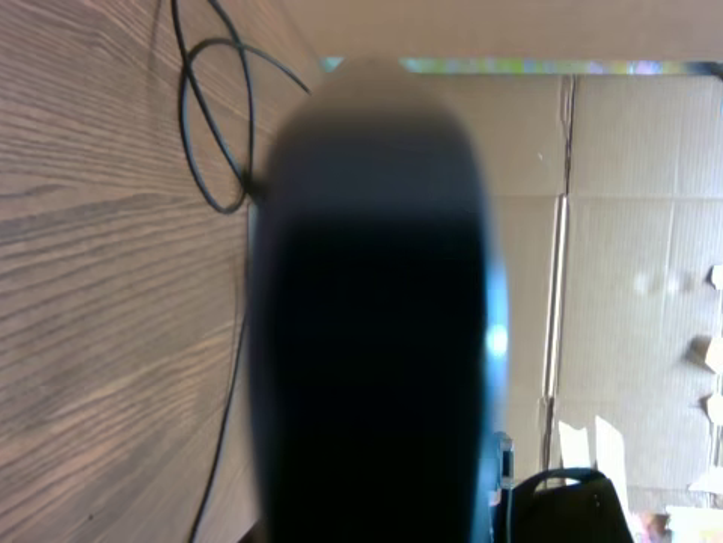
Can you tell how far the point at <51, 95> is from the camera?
25.4 cm
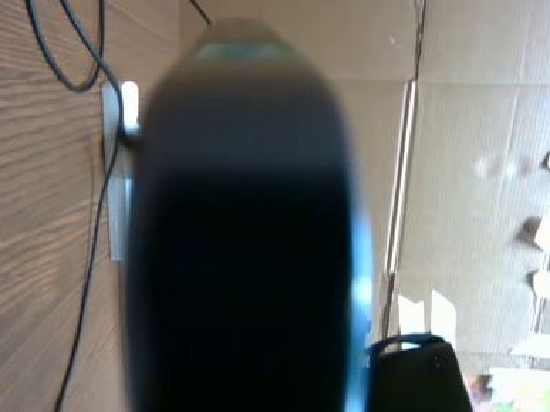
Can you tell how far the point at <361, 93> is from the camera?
90.9 cm
